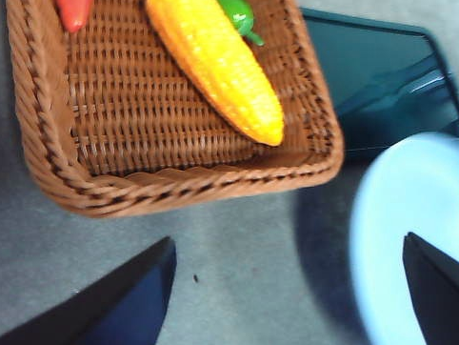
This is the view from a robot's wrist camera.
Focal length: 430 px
In the photo, does the black tray seen at (379, 75) need to be moved right or left to come in line with the stationary gripper?
Left.
Along the horizontal axis of the image, is the wicker basket seen at (36, 104) left or right of the corn?
Left.
With respect to the camera, is the wicker basket seen at (36, 104) moved farther or closer when it's brought to the black tray seen at (379, 75)?
Farther.
